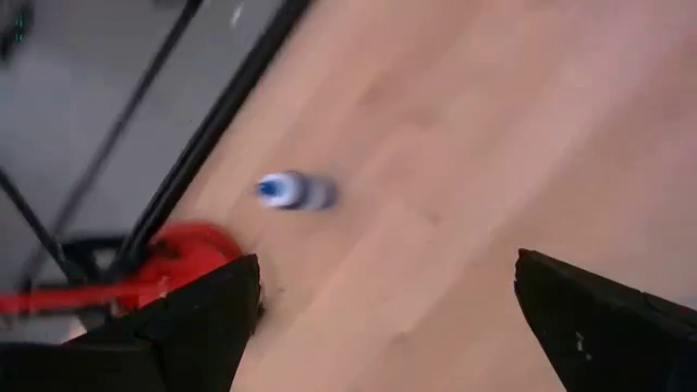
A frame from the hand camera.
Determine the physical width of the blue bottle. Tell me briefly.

1.3 inches or so.

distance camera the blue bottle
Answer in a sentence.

The camera is 12.2 inches from the blue bottle.

